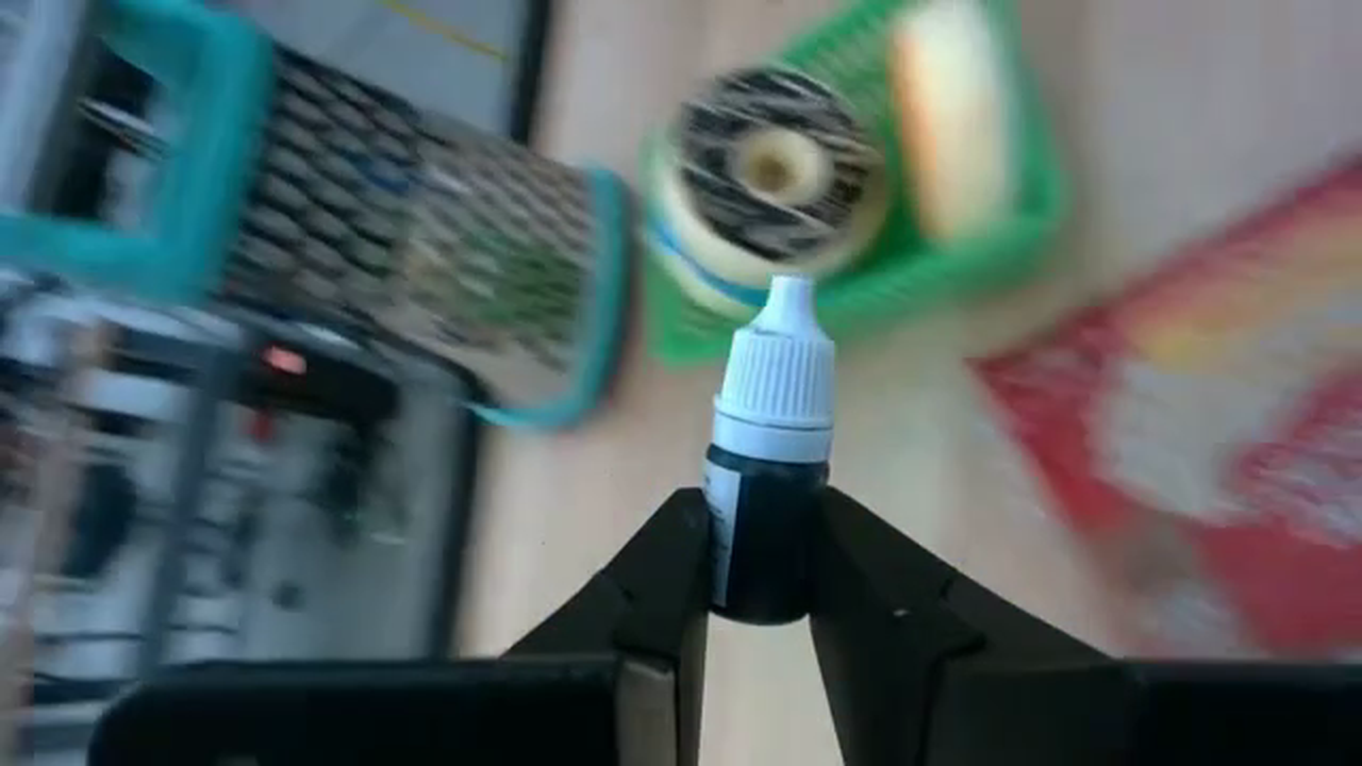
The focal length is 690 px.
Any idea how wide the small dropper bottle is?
1.7 cm

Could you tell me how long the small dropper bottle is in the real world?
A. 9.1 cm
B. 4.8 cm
B.

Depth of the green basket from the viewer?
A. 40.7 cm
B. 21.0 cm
B.

